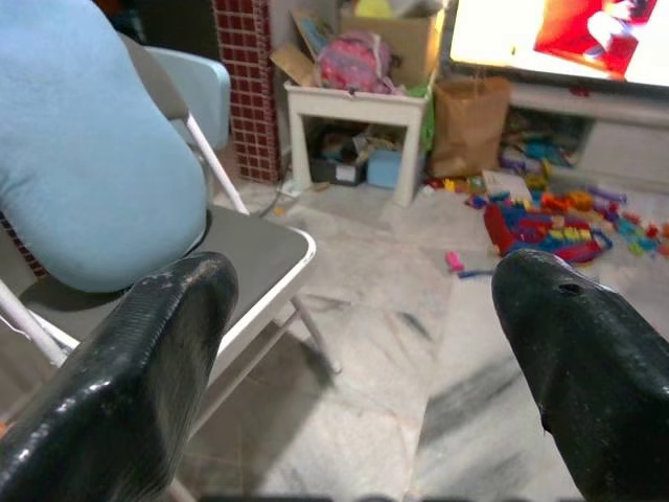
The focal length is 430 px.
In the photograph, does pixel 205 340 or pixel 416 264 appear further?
pixel 416 264

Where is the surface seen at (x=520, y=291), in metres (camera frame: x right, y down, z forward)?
(0.039, 0.009, 0.091)

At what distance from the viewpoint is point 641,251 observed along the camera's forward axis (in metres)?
1.372

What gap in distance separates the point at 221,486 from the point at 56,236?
21.87 inches

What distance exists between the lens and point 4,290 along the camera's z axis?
57.3 cm

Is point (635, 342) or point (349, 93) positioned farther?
point (349, 93)

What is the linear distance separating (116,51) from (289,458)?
0.808 metres

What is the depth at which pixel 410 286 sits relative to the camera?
1249 mm

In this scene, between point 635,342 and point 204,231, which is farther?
point 204,231

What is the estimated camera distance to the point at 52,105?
23.27 inches

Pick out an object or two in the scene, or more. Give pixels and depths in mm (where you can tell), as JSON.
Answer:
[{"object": "brown paper bag", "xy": [468, 124]}, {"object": "small white table", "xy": [356, 105]}, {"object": "marble floor", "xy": [365, 357], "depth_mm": 1054}, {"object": "pale blue cushion", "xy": [89, 166], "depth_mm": 620}, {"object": "grey folding chair", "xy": [246, 257]}, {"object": "pink bag", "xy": [356, 63], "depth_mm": 1359}]

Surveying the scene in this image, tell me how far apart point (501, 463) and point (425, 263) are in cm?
61.8

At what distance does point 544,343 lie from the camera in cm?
7.9

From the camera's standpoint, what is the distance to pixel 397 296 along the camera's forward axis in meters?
1.215

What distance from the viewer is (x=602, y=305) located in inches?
2.75

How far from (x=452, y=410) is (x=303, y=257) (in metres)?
0.508

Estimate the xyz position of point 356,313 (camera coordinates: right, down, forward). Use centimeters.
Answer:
(5.4, 17.0, 116.4)

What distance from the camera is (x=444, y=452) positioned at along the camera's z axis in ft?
2.863
